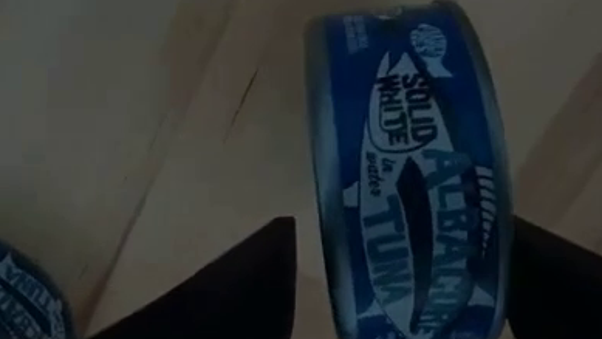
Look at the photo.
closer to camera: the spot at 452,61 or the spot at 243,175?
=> The spot at 452,61.
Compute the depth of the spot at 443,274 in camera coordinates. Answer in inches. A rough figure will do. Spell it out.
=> Three inches.
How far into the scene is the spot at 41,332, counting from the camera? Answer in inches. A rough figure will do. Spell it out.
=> Seven inches.
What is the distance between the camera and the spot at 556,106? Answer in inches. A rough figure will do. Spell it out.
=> Seven inches.
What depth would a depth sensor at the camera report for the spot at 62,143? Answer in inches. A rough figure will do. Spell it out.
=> Seven inches.
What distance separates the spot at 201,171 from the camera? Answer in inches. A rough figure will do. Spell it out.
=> Seven inches.
